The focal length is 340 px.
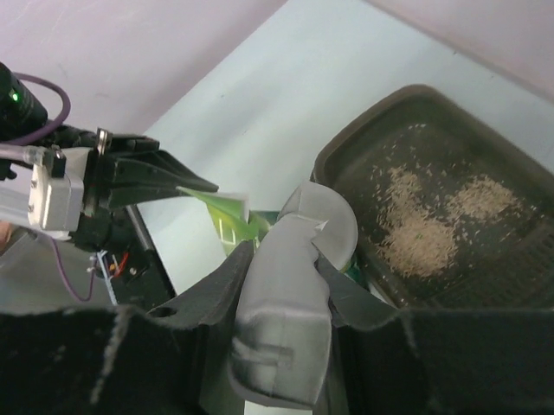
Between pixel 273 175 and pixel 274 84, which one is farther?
pixel 274 84

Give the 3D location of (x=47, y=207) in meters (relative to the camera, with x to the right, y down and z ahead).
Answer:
(-0.175, -0.001, 0.250)

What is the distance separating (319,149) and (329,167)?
0.373 ft

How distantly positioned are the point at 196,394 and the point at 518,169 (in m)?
0.493

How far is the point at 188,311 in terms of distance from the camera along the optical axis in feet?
0.248

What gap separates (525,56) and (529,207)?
231mm

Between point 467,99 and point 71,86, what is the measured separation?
0.834 metres

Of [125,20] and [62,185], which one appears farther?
[125,20]

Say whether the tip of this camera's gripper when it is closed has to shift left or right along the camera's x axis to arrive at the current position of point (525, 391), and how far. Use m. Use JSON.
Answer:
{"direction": "right", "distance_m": 0.023}

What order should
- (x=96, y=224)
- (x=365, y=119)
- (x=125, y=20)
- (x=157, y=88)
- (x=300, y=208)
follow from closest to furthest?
(x=300, y=208) < (x=365, y=119) < (x=96, y=224) < (x=125, y=20) < (x=157, y=88)

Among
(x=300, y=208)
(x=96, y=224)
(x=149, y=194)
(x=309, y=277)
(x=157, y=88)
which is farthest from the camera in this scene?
(x=157, y=88)

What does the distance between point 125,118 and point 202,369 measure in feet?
3.175

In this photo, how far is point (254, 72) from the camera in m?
0.807

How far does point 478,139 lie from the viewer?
1.565ft

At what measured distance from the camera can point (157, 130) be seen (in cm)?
88.0

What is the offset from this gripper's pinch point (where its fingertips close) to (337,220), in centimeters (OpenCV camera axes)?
(3.2, -1.1, 3.7)

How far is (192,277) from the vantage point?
2.209ft

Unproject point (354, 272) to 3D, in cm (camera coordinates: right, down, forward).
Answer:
(10.3, 8.8, 47.3)

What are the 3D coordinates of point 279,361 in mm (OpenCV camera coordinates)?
(0, 37, 81)

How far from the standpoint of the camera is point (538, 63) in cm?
49.6

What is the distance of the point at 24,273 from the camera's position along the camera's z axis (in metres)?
0.889

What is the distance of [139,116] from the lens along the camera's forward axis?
0.912 metres

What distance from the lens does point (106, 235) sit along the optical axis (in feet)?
2.257

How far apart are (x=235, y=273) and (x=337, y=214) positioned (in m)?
0.098

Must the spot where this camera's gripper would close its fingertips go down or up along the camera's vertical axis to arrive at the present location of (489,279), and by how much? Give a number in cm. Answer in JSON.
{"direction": "down", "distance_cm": 6.9}

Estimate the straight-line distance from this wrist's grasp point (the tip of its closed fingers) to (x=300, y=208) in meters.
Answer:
0.040
